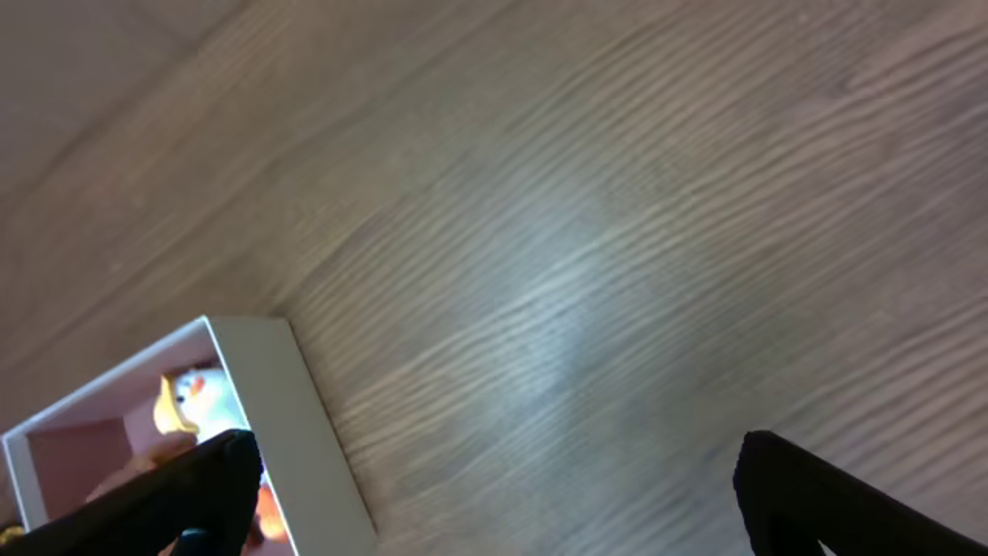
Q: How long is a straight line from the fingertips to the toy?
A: 14.3 inches
